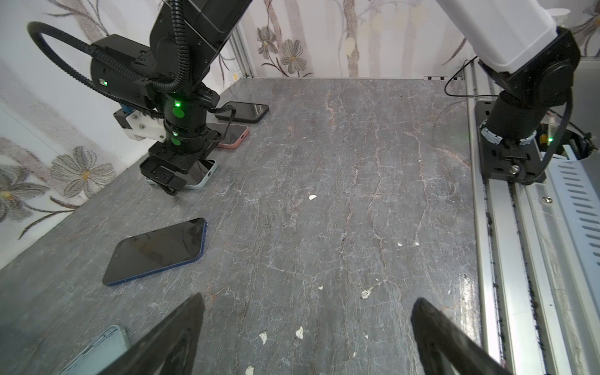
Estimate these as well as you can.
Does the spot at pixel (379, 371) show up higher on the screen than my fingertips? no
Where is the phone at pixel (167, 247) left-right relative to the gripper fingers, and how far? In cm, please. 21.3 to the left
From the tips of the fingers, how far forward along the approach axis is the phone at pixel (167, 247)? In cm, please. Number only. 19.0
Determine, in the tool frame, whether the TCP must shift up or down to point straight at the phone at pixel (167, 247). down
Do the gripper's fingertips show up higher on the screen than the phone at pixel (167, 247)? no
